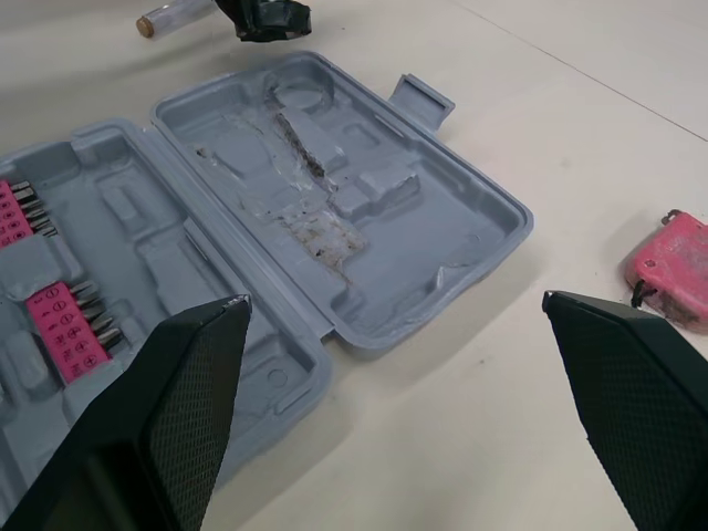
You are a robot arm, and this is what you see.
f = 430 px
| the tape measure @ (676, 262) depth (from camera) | 0.22 meters |
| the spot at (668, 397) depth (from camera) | 0.06 meters |
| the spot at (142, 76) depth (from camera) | 0.30 meters |
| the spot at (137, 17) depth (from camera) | 0.34 meters |
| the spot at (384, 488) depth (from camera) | 0.16 meters |
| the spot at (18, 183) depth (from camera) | 0.22 meters |
